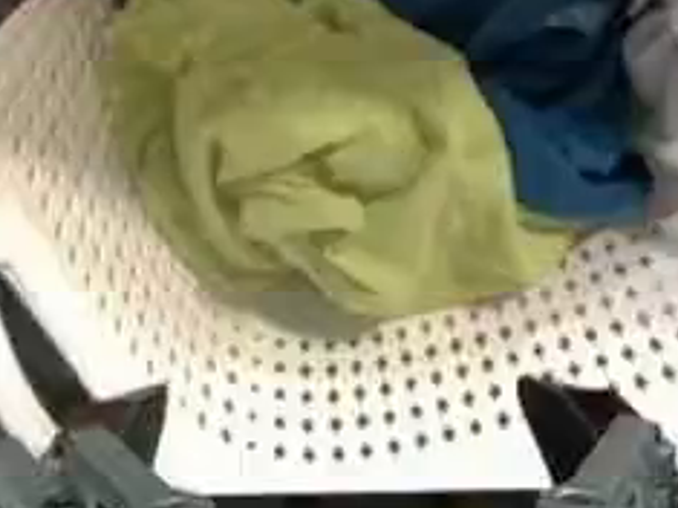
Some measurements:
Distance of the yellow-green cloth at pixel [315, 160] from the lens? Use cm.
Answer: 43.8 centimeters
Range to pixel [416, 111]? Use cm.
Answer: 44.0 centimeters
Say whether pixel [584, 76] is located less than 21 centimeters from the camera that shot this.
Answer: nope
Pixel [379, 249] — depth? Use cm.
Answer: 44.9 centimeters
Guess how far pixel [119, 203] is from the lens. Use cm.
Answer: 44.9 centimeters
